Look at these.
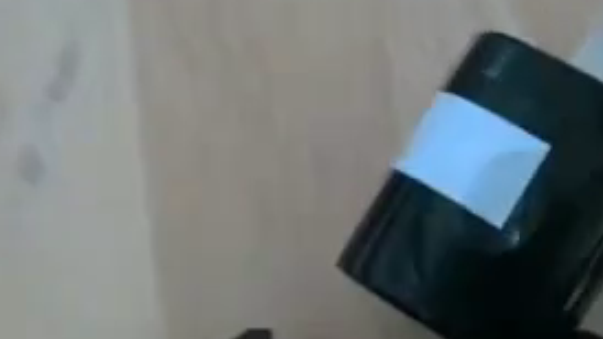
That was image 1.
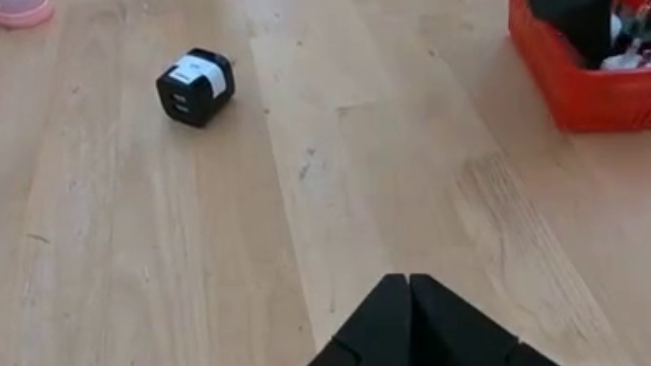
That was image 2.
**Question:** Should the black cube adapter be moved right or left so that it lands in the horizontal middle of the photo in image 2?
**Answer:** Right

